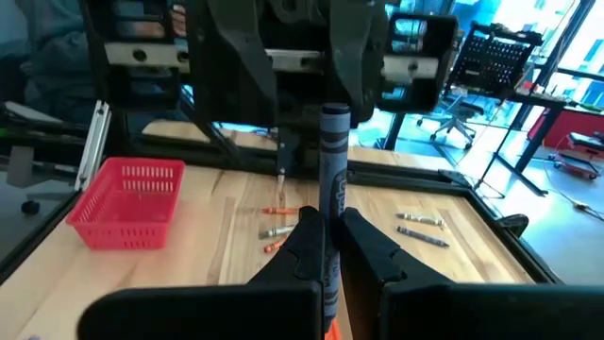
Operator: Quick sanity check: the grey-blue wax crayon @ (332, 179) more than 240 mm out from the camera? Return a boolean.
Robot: False
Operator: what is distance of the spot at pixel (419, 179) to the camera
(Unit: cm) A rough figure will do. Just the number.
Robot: 70
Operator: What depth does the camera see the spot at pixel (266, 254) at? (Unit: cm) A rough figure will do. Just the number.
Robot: 44
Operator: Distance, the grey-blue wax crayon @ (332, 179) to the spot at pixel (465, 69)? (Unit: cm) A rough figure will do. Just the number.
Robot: 231
